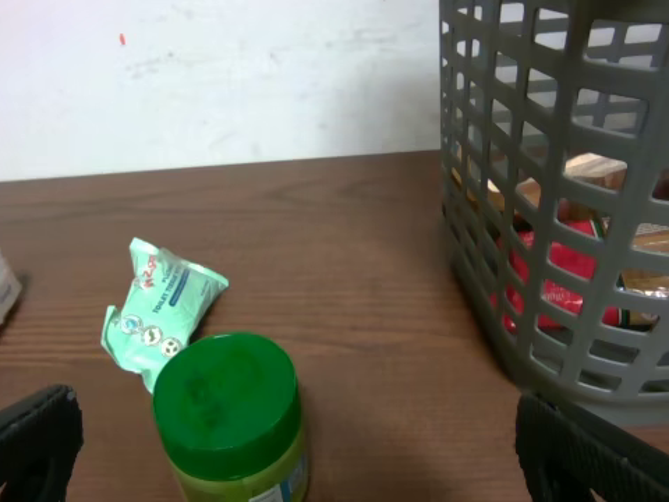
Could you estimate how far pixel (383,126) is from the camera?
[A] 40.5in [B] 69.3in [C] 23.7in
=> C
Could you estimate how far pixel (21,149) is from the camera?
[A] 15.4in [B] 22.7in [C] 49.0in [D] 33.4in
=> B
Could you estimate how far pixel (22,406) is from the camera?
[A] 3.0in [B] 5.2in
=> A
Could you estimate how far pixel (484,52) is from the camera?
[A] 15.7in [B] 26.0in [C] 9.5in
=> C
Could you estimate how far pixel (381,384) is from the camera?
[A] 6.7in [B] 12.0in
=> B
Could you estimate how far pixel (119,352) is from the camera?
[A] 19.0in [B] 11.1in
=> B
